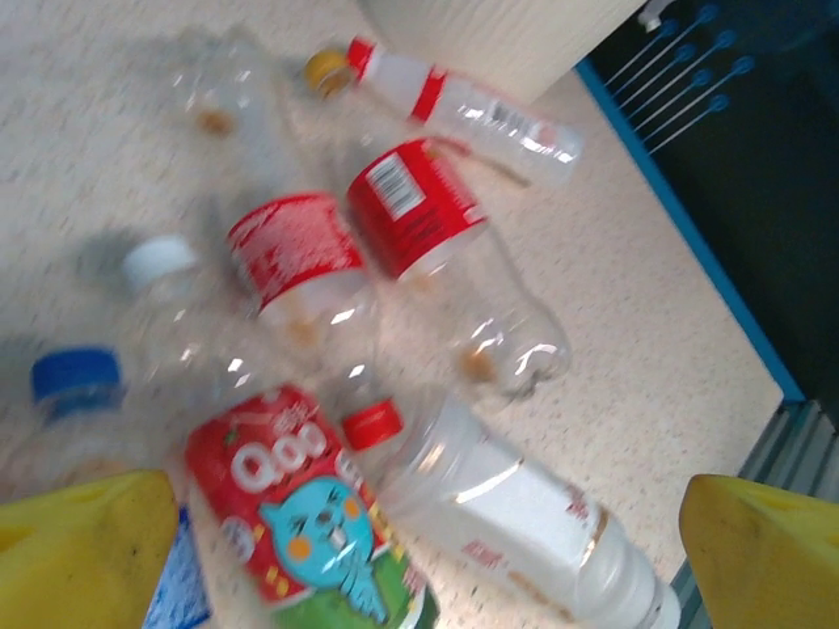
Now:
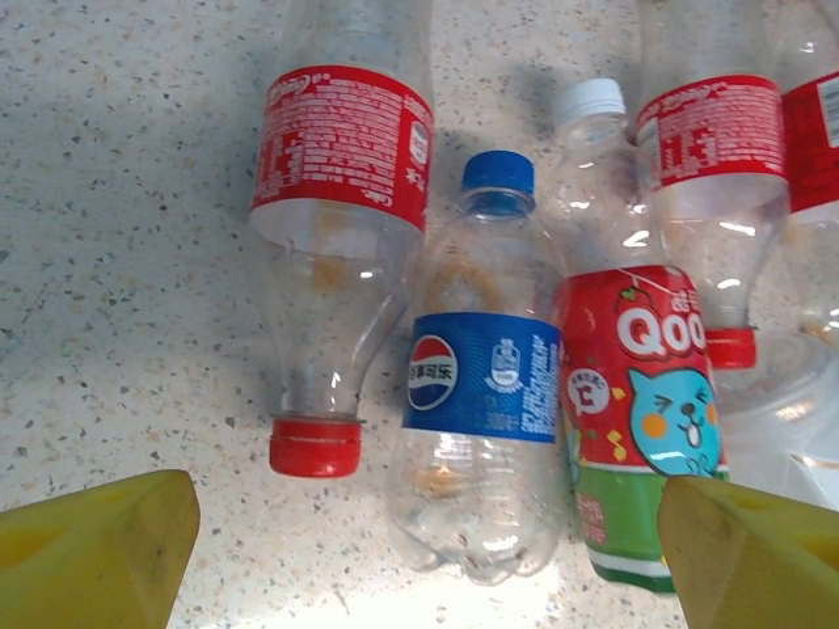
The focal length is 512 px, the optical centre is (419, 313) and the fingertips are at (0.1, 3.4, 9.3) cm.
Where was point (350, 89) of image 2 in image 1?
out of view
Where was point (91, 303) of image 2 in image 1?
out of view
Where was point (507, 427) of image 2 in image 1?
out of view
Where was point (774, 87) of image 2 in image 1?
[318, 196]
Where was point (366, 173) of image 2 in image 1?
out of view
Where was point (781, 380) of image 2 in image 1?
[419, 433]
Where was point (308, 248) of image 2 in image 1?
out of view
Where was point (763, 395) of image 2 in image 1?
[408, 454]
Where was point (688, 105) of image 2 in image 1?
[255, 232]
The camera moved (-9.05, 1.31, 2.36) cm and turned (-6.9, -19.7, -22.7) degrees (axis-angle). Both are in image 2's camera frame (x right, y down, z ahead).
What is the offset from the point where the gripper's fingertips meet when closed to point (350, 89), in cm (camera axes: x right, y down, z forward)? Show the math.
Same point in image 1: out of view, so can't triangulate
Depth ~ 15.8 cm
Right of the camera = (x - centre x) * depth / focal length = (350 - 419) * 15.8 / 512 = -2.1 cm
Down from the camera = (y - centre y) * depth / focal length = (89 - 313) * 15.8 / 512 = -6.9 cm
From the fingertips = (right, down, depth) - fingertips = (-2.1, -6.9, 15.8) - (0.1, 3.4, 9.3) = (-2.2, -10.3, 6.5) cm
Is that point where the fingertips would close? no
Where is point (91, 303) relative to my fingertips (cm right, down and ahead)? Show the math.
Same point in image 1: out of view, so can't triangulate
Depth ~ 18.2 cm
Right of the camera = (x - centre x) * depth / focal length = (91 - 419) * 18.2 / 512 = -11.7 cm
Down from the camera = (y - centre y) * depth / focal length = (303 - 313) * 18.2 / 512 = -0.4 cm
From the fingertips = (right, down, depth) - fingertips = (-11.7, -0.4, 18.2) - (0.1, 3.4, 9.3) = (-11.8, -3.8, 8.9) cm
Is that point where the fingertips would close? no
